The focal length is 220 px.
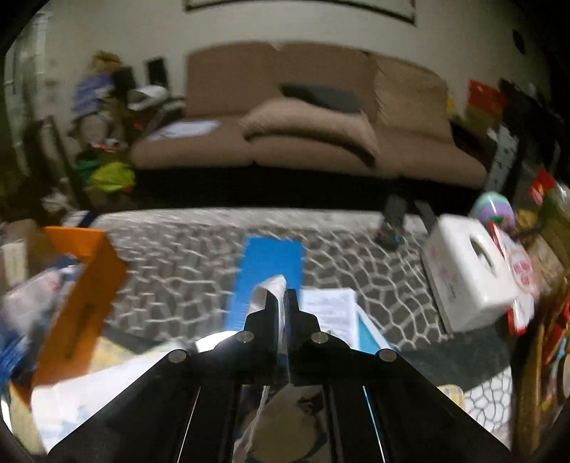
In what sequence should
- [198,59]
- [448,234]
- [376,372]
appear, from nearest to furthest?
[376,372], [448,234], [198,59]

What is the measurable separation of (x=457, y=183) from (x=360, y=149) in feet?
1.906

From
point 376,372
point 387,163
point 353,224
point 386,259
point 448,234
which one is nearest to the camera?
point 376,372

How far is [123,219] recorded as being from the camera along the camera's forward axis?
1.377 ft

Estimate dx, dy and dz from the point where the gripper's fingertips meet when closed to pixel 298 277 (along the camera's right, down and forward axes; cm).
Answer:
(2.1, 1.2, 12.9)

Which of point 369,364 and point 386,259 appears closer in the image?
point 369,364

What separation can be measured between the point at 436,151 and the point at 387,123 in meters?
0.377

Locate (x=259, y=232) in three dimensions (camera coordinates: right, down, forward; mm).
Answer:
(-36, -9, 387)

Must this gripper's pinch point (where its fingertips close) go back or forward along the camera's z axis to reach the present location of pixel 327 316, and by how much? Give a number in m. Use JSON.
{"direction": "forward", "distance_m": 0.116}

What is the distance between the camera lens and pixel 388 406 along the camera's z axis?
4.6 centimetres

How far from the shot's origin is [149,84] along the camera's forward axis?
3.540 ft

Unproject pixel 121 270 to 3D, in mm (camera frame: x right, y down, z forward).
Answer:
(-261, 56, 290)

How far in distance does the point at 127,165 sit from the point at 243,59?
0.930 m

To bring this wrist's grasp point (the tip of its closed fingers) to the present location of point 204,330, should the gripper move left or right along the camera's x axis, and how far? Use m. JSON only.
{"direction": "left", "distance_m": 0.097}

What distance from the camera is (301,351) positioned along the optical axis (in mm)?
74

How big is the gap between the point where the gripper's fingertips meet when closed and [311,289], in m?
0.179

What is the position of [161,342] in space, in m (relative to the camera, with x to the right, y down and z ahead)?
(-0.153, 0.137, 0.231)

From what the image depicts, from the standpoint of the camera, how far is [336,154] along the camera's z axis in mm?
753

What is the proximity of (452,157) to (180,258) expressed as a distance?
121.4 cm

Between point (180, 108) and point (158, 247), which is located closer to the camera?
point (158, 247)

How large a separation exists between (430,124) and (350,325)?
1350 millimetres

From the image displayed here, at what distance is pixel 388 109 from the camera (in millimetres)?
1030

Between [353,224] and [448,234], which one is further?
[353,224]

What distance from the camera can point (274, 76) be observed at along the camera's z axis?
1.054 m

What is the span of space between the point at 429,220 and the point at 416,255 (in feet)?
0.401

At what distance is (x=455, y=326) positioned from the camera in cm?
20.7

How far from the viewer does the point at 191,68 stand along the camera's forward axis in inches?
41.15
